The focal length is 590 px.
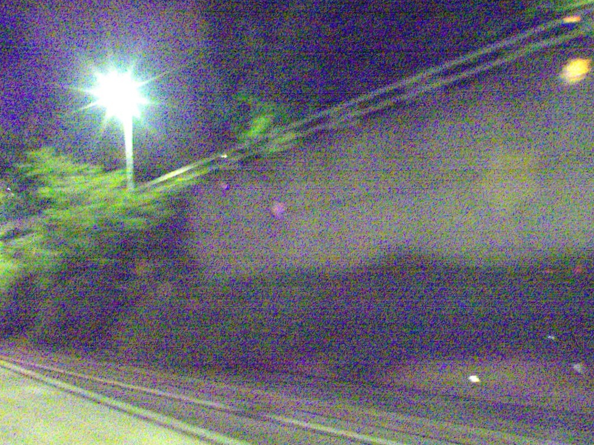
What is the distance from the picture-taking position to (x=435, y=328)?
6.13 meters

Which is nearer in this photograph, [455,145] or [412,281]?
[412,281]

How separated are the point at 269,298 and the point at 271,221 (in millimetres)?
2101

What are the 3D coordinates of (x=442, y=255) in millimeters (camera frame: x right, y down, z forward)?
(1725, 377, 6869)

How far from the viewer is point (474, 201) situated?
7261mm

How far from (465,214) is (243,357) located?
11.7 feet

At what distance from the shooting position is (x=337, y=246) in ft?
29.2

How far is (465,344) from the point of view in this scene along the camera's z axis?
6.04 m

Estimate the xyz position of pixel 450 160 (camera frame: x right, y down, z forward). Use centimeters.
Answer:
(198, -76, 751)

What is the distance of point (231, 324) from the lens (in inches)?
328

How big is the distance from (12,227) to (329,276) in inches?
2080

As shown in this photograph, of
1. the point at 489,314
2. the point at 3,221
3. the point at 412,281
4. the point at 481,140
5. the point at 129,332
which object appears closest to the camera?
the point at 489,314

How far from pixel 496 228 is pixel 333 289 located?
216 centimetres

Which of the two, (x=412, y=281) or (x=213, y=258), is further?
(x=213, y=258)

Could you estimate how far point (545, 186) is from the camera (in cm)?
663

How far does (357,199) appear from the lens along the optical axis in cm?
868

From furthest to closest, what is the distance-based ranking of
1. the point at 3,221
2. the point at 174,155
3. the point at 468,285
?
the point at 3,221
the point at 174,155
the point at 468,285

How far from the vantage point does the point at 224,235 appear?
435 inches

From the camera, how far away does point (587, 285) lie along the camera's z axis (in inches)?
214

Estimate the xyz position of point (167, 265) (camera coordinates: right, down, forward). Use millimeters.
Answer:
(-2461, 813, 11361)

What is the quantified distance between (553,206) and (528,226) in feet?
1.23

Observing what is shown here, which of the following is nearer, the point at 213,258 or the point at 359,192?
the point at 359,192

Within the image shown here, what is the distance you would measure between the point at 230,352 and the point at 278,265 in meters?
2.04
